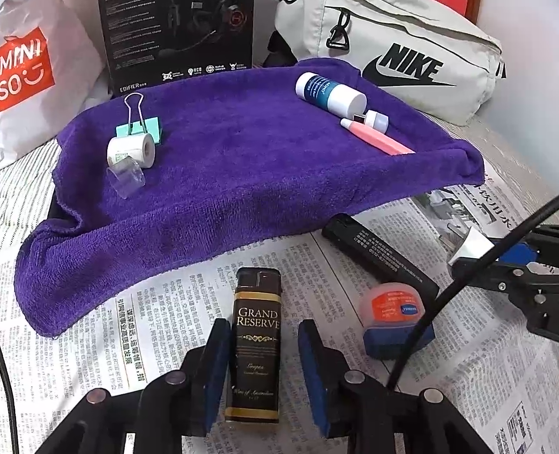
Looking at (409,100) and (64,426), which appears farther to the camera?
(409,100)

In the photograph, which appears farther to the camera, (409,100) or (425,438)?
(409,100)

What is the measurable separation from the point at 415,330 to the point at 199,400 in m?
0.097

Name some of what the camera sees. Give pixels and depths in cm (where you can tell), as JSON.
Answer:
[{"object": "pink tube", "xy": [377, 141], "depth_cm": 23.0}, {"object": "Miniso bag", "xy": [21, 67]}, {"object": "binder clip", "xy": [138, 125], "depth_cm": 20.5}, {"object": "clear cap", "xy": [127, 179]}, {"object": "small white cap", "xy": [377, 120], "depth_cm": 23.9}, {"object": "Nike bag", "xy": [390, 41]}]

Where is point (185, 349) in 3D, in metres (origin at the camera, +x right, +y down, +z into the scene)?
(-0.045, 0.058, 0.112)

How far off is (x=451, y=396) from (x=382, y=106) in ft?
0.944

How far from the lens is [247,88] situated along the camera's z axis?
27.8 cm

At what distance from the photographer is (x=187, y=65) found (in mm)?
321

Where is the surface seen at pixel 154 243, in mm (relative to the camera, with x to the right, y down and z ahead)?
(-62, 7, 122)

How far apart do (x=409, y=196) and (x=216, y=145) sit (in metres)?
0.165

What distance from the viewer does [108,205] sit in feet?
0.541

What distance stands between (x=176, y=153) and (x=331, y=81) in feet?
0.588

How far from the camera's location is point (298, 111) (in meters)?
0.270

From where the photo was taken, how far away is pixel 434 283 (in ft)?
0.449

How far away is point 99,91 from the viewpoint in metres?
0.280

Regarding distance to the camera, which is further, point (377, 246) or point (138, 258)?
point (377, 246)

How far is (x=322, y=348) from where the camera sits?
91 mm

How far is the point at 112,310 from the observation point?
0.121 metres
